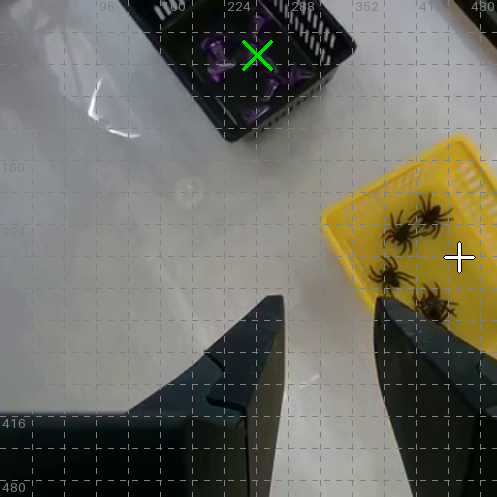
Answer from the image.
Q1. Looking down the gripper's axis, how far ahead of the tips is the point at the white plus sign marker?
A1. 21.4 cm along the approach axis.

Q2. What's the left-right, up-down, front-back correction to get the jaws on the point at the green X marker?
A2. Move 4.2 cm left, 7.4 cm up and 30.1 cm forward.

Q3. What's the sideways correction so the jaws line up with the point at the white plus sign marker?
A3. I'd say 11.1 cm right.

